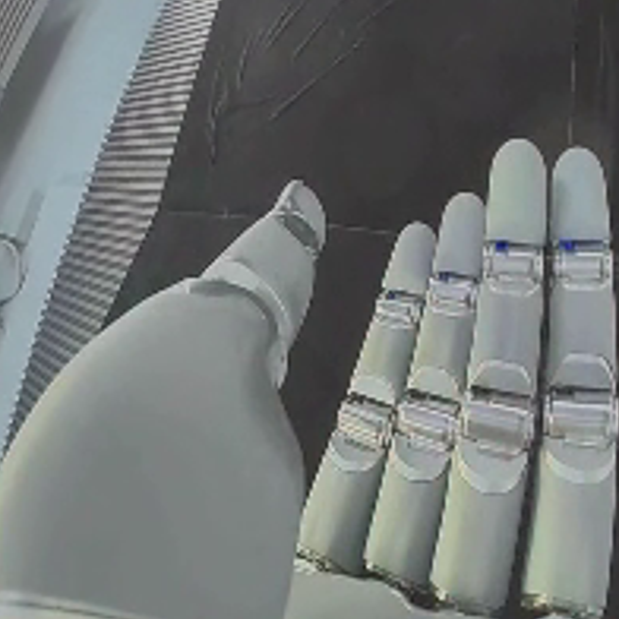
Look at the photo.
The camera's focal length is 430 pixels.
What's the depth to pixel (86, 263) (inches)? Round it. Spell it out.
Answer: Fifty-three inches.
Depth to pixel (238, 168), please. In inches, please. Round it. Spell it out.
Answer: Forty inches.
How far does the camera sit from pixel (348, 232) (inches)? Round it. Spell it out.
Answer: Thirty-two inches.
Pixel (244, 30) or pixel (4, 222), which one's closer?
Answer: Pixel (244, 30).
Relative to the camera, is pixel (257, 23) farther off than pixel (30, 292)? Reply YES or NO.
Answer: NO.
